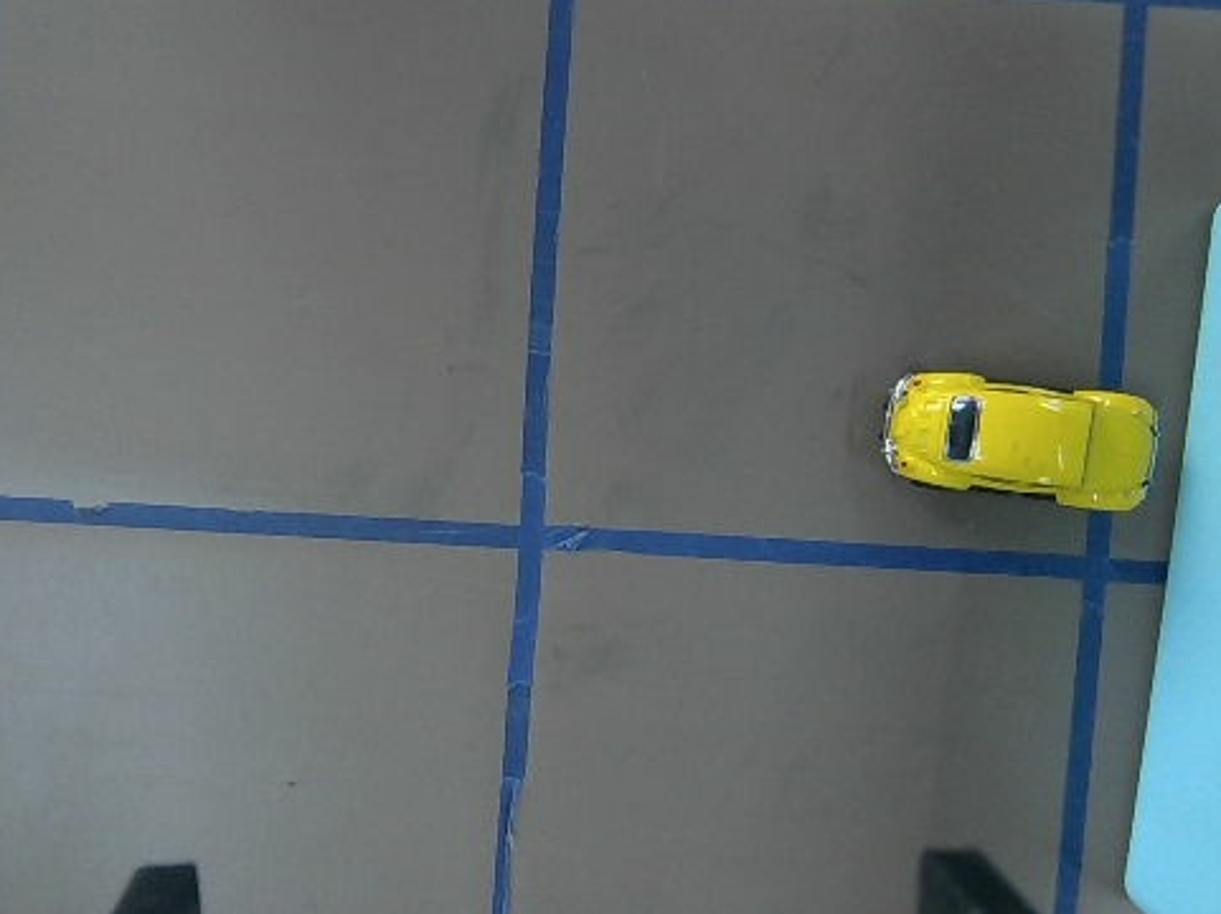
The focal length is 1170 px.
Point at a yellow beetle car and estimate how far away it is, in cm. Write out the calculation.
Pixel: (958, 430)
Edge pixels: (883, 423), (1153, 456)
Size in the image = √((1153 - 883)² + (456 - 423)²) = 272 px
True size ≈ 10.4 cm
Depth = focal length · true size / size in the image = 1170 · 10.4 / 272 = 44.7 cm
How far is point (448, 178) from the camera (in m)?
0.48
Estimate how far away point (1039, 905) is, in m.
0.50
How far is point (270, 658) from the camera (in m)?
0.49
